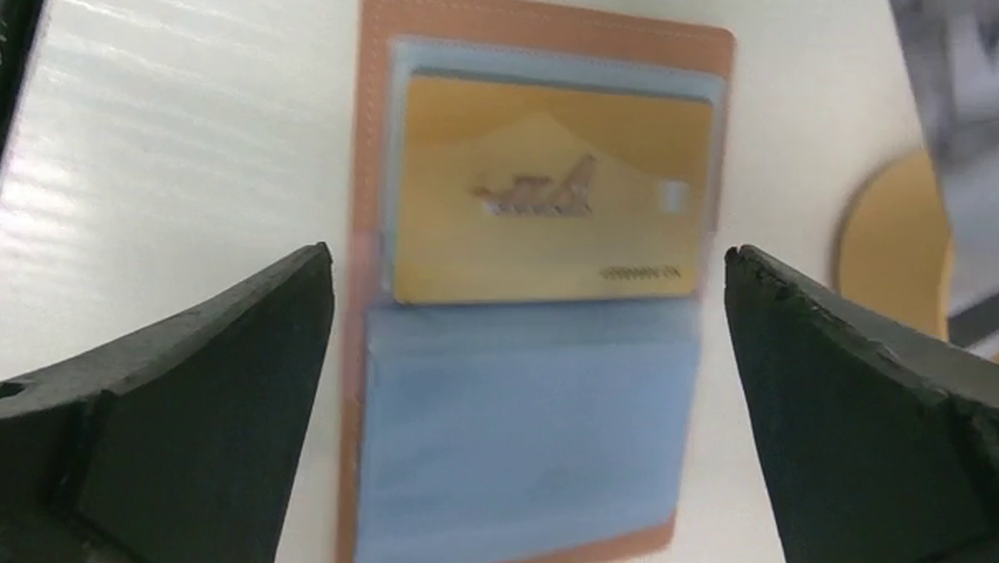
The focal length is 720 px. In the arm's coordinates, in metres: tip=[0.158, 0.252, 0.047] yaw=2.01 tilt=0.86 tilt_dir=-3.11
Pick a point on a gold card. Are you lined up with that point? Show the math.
Gold card: pixel (554, 174)
Going straight down, the gripper lands at: (478, 234)
Error right in the image ≈ 0.021 m
Error up in the image ≈ 0.014 m
Image right, in the arm's axes = (cos(yaw), sin(yaw)) = (cos(2.01), sin(2.01)) = (-0.425, 0.905)
Image up, in the arm's axes = (-sin(yaw), cos(yaw)) = (-0.905, -0.425)
Move = error right × image right + error up × image up = 0.021 × (-0.425, 0.905) + 0.014 × (-0.905, -0.425) = (-0.022, 0.013) m
Target = tip + move = (0.158, 0.252) + (-0.022, 0.013) = (0.136, 0.265) m
Distance to move = √((-0.022)² + 0.013²) = 0.026 m
Lined up (within 0.02 m)? 0.026 ≥ 0.02, so no
